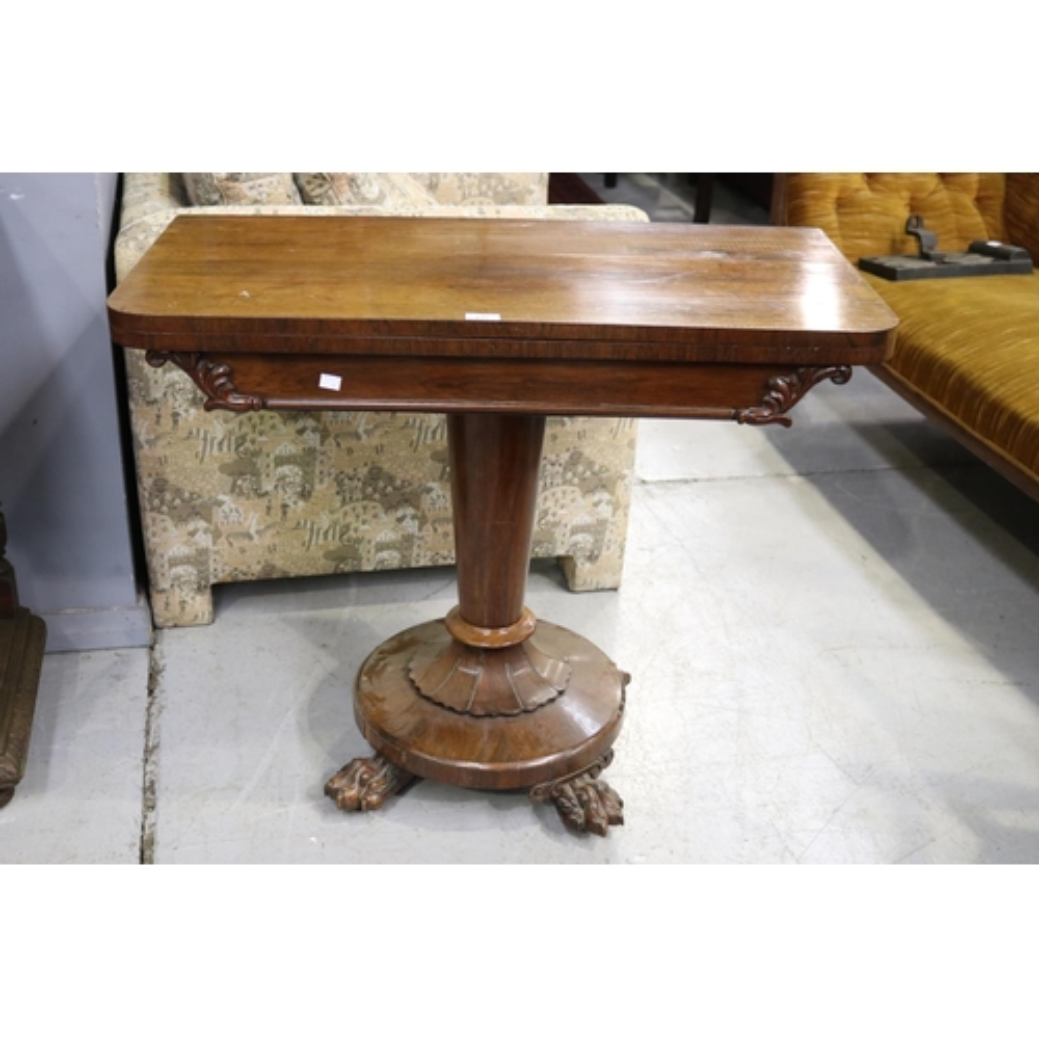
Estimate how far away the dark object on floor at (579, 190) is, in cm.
552.3
